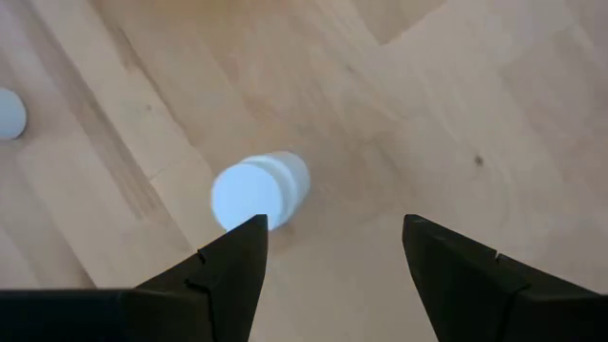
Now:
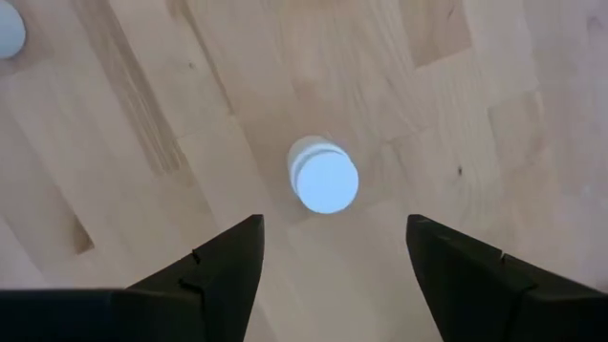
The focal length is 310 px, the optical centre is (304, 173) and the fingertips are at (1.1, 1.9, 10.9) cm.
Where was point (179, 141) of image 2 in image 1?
[151, 182]
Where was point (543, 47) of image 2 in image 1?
out of view
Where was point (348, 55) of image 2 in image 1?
[296, 55]
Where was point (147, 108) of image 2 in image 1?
[121, 156]
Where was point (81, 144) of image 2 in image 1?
[77, 199]
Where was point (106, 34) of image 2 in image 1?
[80, 98]
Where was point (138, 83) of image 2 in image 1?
[109, 135]
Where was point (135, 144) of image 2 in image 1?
[116, 192]
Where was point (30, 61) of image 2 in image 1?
[32, 136]
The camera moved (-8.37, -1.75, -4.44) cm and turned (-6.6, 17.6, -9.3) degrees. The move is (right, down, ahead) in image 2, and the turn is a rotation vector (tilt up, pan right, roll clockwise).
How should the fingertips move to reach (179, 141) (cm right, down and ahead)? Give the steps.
Same point in image 1: (151, 182)
Lens distortion: small
Corrected for the turn = (151, 182) rotated by (6.6, -17.6, 9.3) degrees = (8, 104)
Parallax in x = 8 - 179 = -171 px
Pixels from centre = 8 - 304 = -296 px
Depth = (focal length × move right - pixels from centre × move ahead) / parallax = (310 × (-8.37) - (-296) × (-4.44)) / (-171) = (-2594.7 - 1314.24) / (-171) = -3908.94 / (-171) = 22.9 cm
Right of the camera = (x - centre x) × depth / focal length = (179 - 304) × 22.9 / 310 = -9.2 cm
Down from the camera = (y - centre y) × depth / focal length = (141 - 173) × 22.9 / 310 = -2.4 cm
Offset = (right, down, depth) - fingertips = (-9.2, -2.4, 22.9) - (1.1, 1.9, 10.9) = (-10.3, -4.3, 12.0) cm
Between the fingers? no
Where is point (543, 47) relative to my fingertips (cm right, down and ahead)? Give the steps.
Same point in image 1: out of view, so can't triangulate
Estimated depth ≈ 24.8 cm
Right of the camera ≈ 19.4 cm
Down from the camera ≈ -10.2 cm
Offset = (right, down, depth) - fingertips = (19.4, -10.2, 24.8) - (1.1, 1.9, 10.9) = (18.3, -12.1, 13.9) cm
Between the fingers? no
